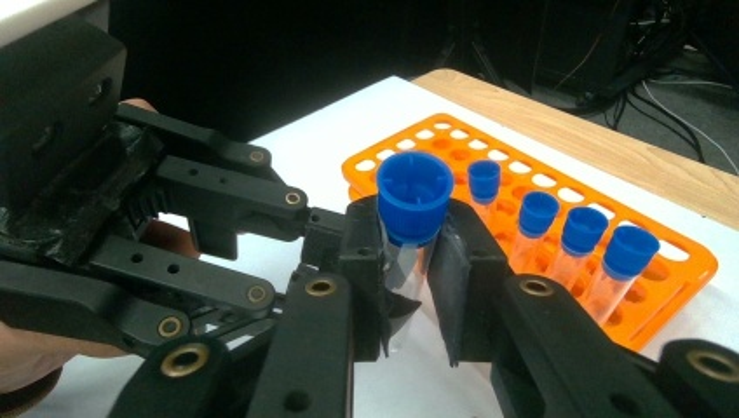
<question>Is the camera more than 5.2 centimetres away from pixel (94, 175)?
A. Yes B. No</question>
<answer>A</answer>
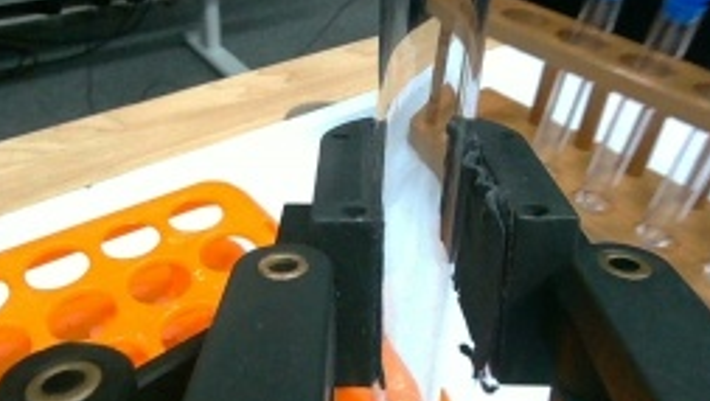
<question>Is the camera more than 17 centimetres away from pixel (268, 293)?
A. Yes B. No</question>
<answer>B</answer>
